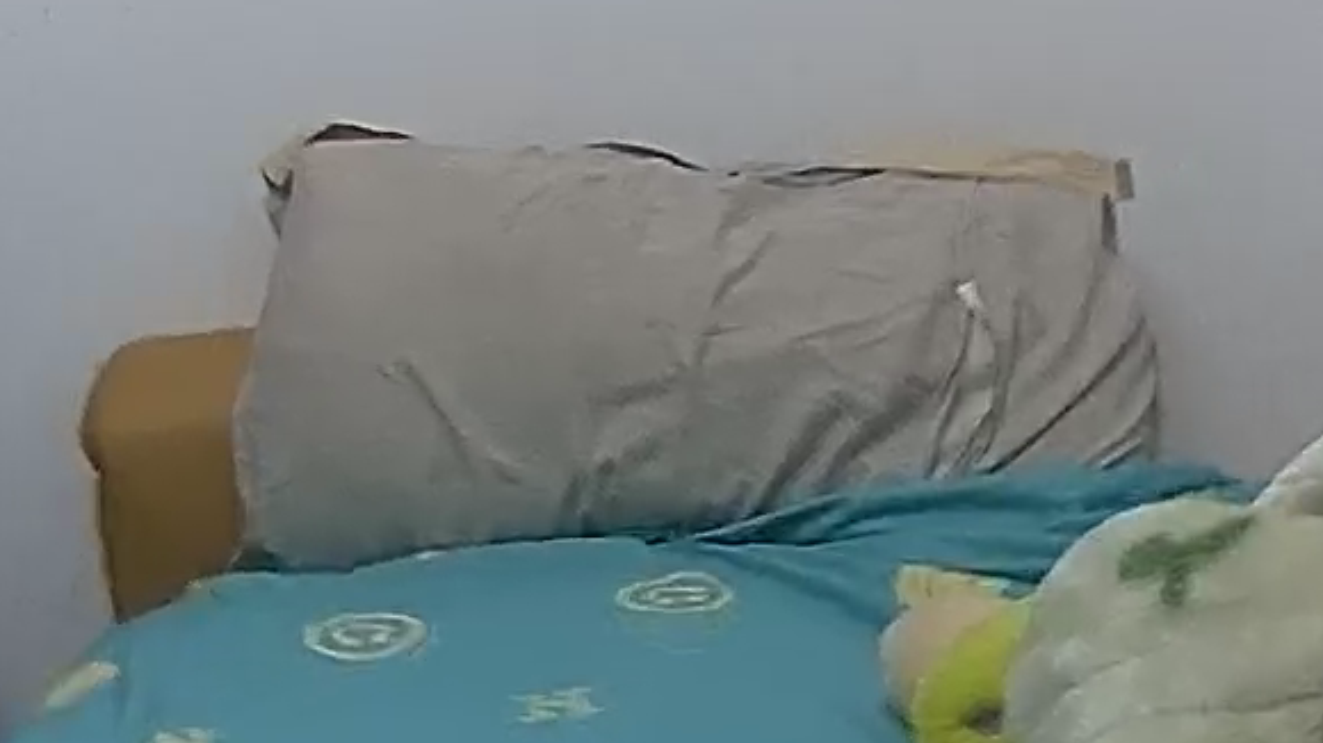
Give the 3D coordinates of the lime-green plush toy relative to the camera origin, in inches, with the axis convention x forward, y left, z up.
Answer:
(31.6, -8.7, -1.2)
